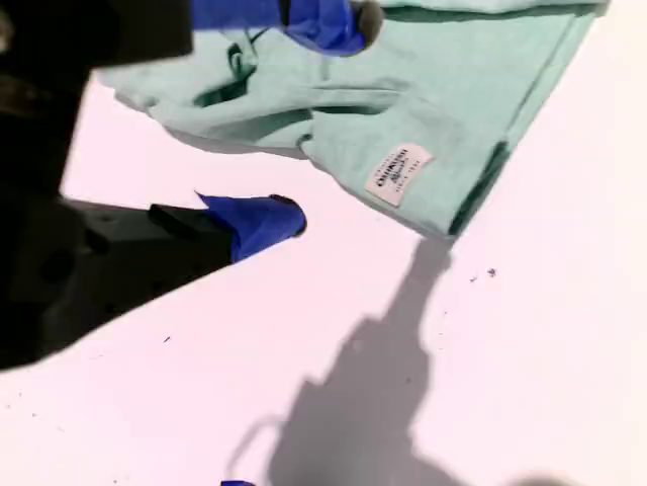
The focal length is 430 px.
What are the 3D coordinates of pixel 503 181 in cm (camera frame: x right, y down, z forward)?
(6.1, -2.2, 16.9)

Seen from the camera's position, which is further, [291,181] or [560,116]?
[291,181]

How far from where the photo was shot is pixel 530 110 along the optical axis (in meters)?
0.167

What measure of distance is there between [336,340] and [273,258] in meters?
0.058

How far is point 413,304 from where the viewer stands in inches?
7.07

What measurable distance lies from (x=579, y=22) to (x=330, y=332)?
0.547ft

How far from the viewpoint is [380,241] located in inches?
7.57

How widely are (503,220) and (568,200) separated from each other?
0.88 inches

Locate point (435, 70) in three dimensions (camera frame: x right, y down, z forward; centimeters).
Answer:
(3.8, -7.8, 18.9)

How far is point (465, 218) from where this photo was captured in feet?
0.571

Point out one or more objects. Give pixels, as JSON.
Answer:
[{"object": "small white label", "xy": [398, 169]}]

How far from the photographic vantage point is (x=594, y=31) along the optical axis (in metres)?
0.161

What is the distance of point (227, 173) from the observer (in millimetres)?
254

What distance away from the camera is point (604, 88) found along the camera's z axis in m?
0.156

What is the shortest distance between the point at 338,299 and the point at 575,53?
14.1 centimetres

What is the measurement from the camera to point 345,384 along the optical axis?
7.48 inches

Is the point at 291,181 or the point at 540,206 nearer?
the point at 540,206
